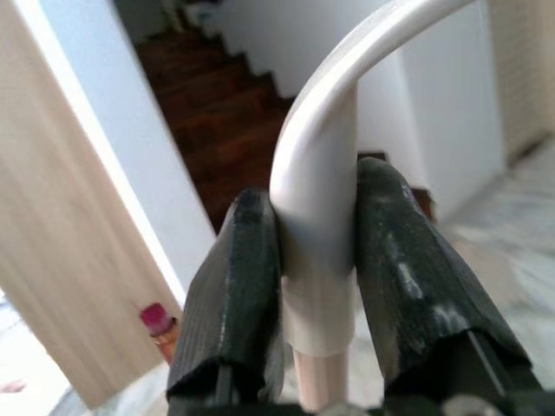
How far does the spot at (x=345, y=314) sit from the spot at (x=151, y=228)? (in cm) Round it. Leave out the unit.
82
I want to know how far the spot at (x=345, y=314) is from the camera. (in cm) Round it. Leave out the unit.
10
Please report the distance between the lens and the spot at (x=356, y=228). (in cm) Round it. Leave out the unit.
8
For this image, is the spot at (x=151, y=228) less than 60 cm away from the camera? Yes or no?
No
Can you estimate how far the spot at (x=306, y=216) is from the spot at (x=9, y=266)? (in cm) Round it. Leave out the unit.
131
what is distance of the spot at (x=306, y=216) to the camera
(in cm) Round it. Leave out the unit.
8
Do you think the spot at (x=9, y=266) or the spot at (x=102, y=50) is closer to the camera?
spot at (x=102, y=50)
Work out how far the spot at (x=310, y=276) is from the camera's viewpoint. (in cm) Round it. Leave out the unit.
9
